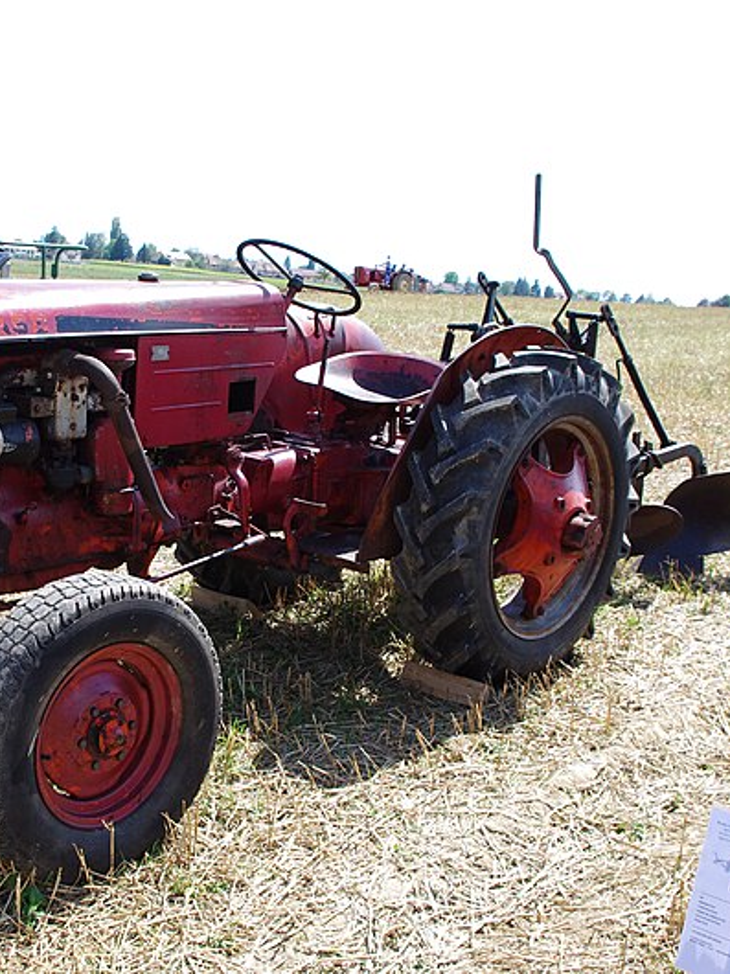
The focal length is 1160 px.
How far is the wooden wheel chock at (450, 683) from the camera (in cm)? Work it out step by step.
Edge pixels: (400, 670), (487, 699)
True span ≈ 32.9 cm
Span in the image = √((487 - 400)² + (699 - 670)²) = 92 px
Distance from the camera = focal length × true span / span in the image = 1160 × 32.9 / 92 = 414.8 cm
